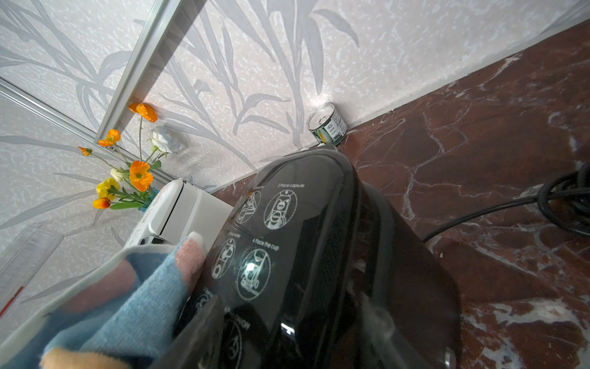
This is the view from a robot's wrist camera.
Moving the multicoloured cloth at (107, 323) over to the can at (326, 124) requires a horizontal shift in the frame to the right.
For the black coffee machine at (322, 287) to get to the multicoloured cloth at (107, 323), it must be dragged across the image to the left.
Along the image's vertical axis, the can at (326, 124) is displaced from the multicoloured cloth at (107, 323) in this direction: up.
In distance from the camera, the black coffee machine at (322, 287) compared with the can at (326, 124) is closer.
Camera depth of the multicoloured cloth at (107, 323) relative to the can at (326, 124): closer.
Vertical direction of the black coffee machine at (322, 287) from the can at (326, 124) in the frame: down
